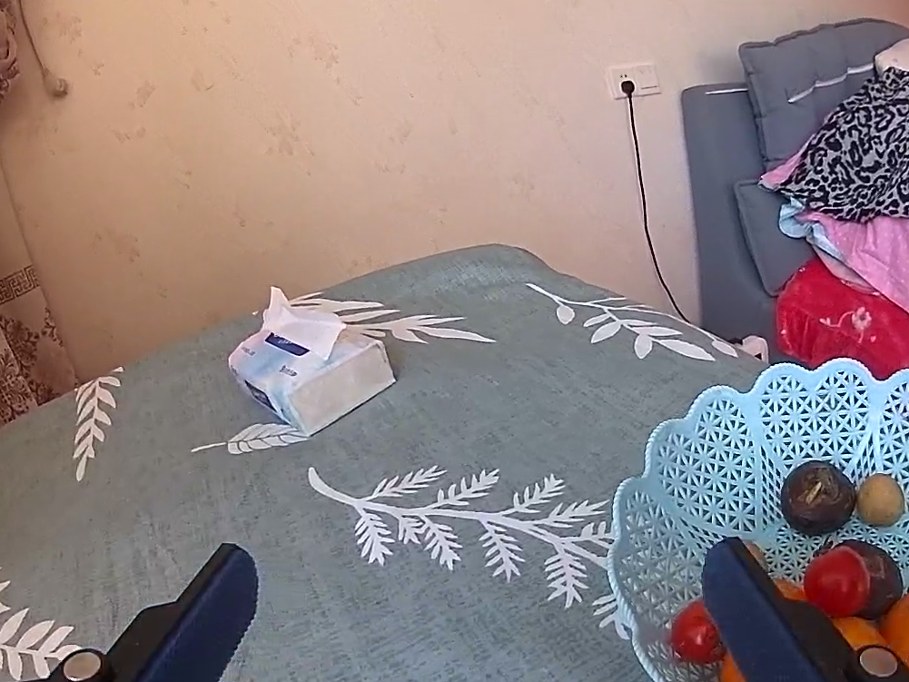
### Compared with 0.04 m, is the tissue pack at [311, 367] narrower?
No

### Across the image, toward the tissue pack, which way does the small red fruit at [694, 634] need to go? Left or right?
Left

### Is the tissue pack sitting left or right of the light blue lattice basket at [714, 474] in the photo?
Left

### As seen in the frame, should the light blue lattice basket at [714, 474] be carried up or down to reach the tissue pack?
Up

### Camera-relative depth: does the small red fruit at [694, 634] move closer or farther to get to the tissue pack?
Farther

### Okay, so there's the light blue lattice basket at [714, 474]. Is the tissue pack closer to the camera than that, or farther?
Farther

